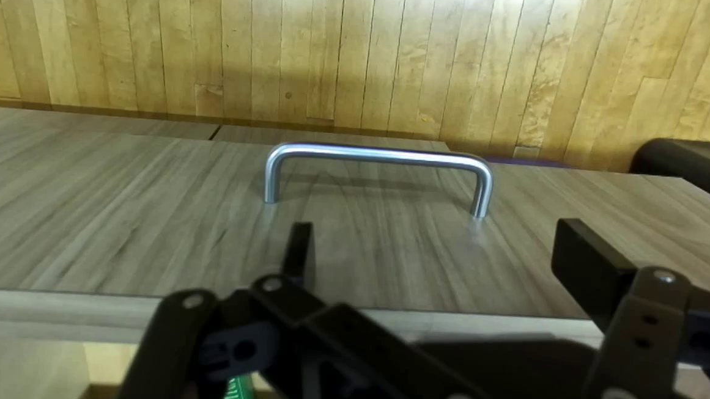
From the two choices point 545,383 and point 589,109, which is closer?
point 545,383

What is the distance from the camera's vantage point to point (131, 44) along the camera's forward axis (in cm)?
86.3

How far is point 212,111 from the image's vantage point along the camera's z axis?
92.8 cm

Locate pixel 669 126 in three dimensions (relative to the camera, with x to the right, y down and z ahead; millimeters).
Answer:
(699, -162, 999)

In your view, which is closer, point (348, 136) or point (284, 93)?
point (348, 136)

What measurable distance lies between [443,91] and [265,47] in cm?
37.4

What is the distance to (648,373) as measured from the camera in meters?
0.076

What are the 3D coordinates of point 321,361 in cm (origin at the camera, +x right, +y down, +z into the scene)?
(-0.7, 3.3, 9.1)

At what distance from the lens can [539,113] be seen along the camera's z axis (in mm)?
969

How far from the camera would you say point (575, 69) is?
930 millimetres

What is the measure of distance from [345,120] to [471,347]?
88.1 centimetres

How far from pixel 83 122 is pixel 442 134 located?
2.286 feet

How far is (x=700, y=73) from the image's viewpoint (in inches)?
37.33

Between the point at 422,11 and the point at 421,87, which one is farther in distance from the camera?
the point at 421,87

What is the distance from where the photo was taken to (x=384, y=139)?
2.891 ft

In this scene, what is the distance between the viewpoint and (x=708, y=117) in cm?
99.3

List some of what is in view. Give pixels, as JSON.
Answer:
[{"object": "silver bar handle", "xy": [376, 153]}]
